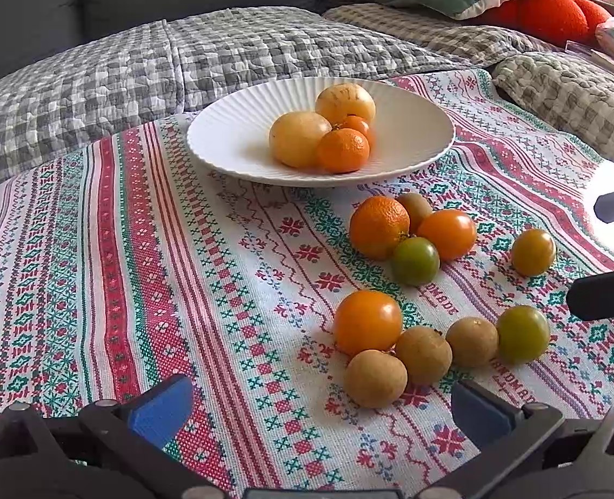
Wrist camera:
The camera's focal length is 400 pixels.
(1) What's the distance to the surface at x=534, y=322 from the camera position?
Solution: That's 0.169 meters.
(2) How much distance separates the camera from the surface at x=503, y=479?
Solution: Roughly 0.060 meters.
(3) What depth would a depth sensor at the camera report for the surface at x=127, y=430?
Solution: I'd estimate 0.081 meters.
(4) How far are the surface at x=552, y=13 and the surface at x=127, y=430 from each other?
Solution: Just about 0.812 meters.
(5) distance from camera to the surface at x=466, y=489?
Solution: 0.056 meters, roughly.
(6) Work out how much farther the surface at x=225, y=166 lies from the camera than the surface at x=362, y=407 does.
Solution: 0.089 meters.
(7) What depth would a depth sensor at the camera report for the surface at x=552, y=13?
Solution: That's 0.533 meters.
